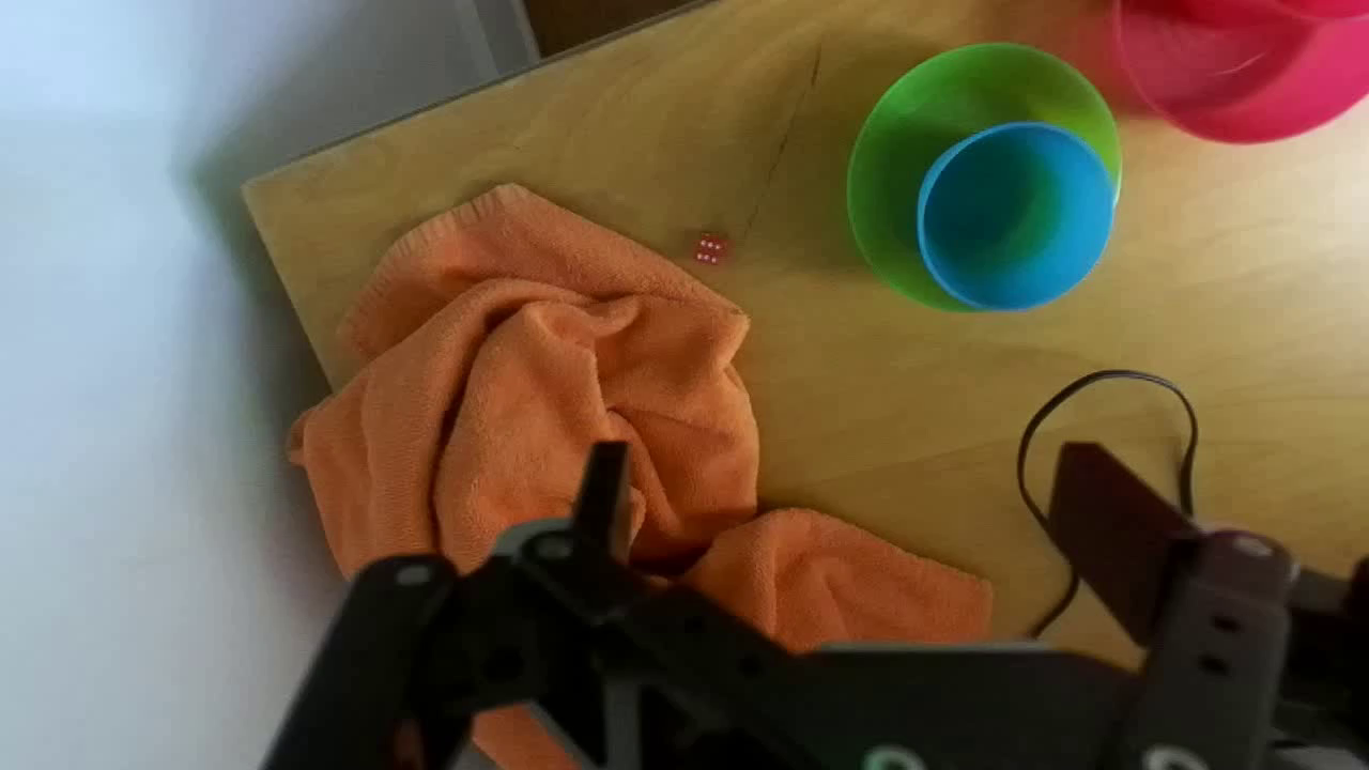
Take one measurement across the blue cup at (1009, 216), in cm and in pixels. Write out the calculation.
Actual size ≈ 9.0 cm
Endpoints: (918, 216), (1112, 216)
Size in the image = 1112 - 918 = 194 px
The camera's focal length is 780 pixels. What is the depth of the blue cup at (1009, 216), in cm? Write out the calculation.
Distance = focal length * actual size / size in the image = 780 * 9.0 / 194 = 36.2 cm
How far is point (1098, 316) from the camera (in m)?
0.41
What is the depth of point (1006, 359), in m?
0.42
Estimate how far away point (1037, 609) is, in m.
0.47
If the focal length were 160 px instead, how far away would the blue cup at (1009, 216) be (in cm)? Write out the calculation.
Distance = focal length * actual size / size in the image = 160 * 9.0 / 194 = 7.4 cm
